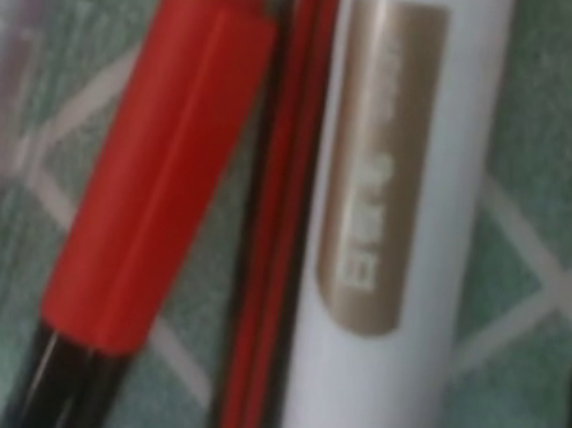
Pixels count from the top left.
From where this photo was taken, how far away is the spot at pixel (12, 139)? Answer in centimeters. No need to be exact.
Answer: I'd estimate 13 cm.
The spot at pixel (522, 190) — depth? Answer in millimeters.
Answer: I'd estimate 129 mm.
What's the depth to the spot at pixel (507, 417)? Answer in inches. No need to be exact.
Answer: 5 in, roughly.
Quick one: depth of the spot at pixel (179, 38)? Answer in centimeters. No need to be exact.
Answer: Around 12 cm.
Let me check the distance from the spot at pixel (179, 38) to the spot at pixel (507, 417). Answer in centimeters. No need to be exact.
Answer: 6 cm or so.
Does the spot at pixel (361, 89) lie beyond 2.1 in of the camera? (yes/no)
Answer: Yes.
